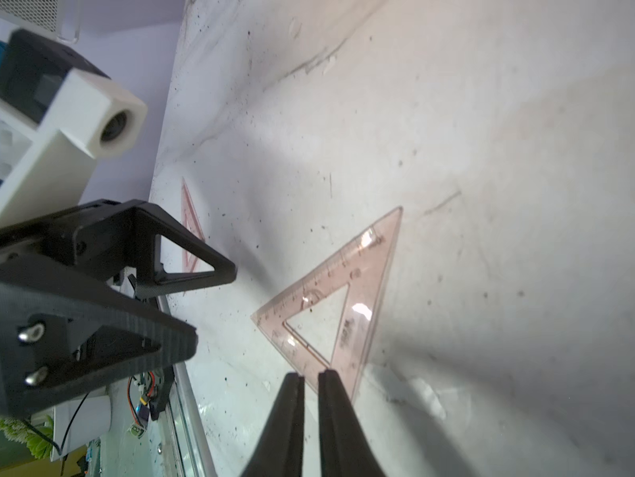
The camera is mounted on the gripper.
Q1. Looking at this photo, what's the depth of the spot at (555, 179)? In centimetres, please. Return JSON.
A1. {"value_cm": 7.2}

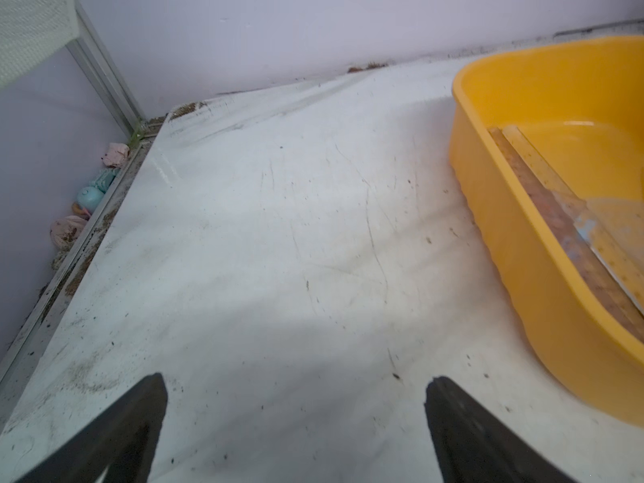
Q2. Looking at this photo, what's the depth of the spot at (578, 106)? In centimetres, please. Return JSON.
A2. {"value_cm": 25.3}

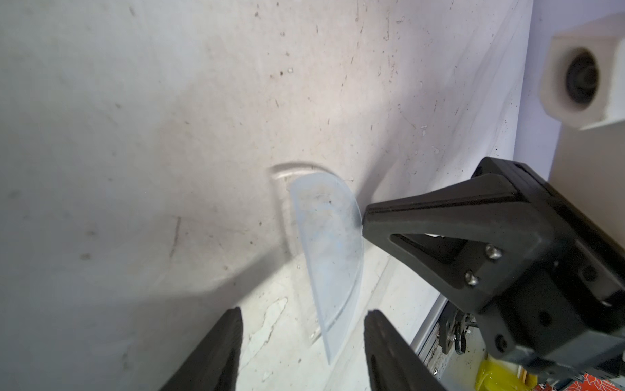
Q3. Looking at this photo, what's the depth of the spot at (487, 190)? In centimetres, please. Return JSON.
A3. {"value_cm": 12.9}

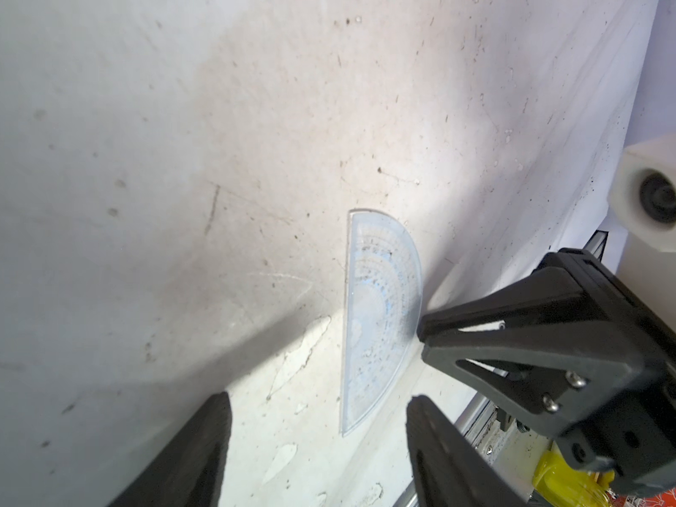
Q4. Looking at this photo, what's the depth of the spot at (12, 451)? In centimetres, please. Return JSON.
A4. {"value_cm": 6.2}

